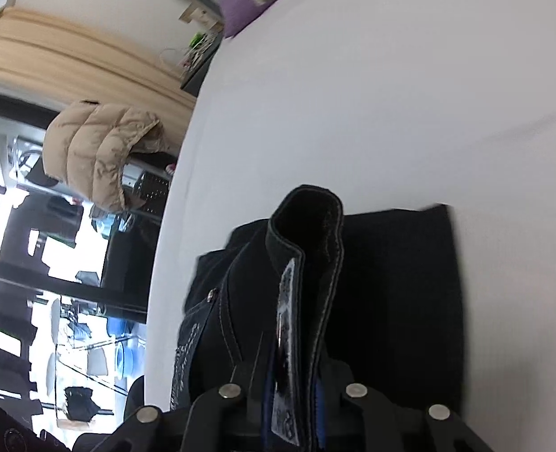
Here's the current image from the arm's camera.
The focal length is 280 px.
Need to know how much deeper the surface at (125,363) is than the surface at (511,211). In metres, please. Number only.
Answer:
1.965
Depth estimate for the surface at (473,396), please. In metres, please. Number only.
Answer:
0.103
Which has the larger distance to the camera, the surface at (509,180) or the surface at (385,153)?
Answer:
surface at (385,153)
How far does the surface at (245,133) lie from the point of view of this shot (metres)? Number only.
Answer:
0.433
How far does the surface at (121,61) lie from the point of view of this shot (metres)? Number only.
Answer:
1.424
